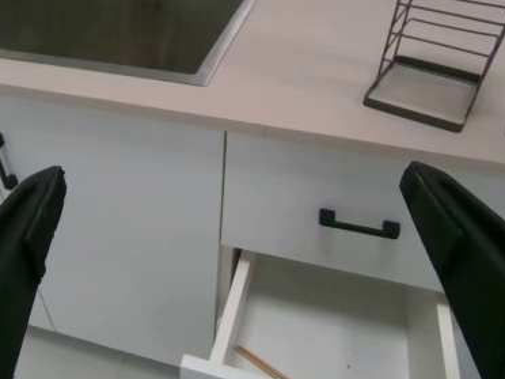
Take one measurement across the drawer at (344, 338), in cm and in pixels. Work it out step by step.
Physical size ≈ 33.9 cm
Edge pixels: (216, 338), (454, 338)
Size in the image = 454 − 216 = 238 px
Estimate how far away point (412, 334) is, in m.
0.749
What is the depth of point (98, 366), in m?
1.060
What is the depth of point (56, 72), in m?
0.605
